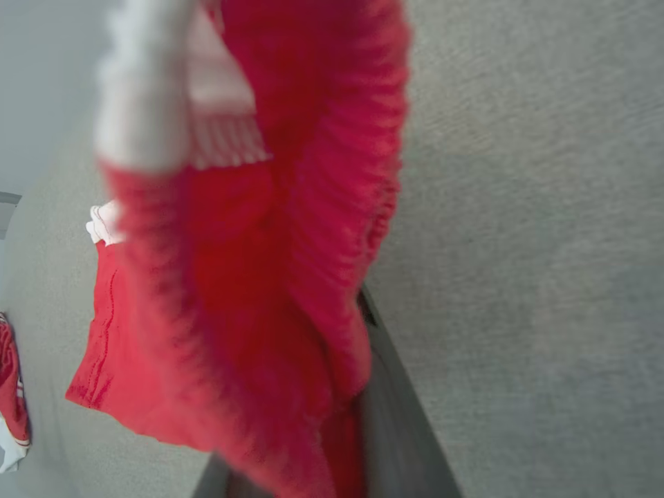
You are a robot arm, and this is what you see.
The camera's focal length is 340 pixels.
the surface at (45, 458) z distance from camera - 14.4 inches
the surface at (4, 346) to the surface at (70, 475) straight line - 8.5 inches
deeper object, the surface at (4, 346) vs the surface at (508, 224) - the surface at (4, 346)
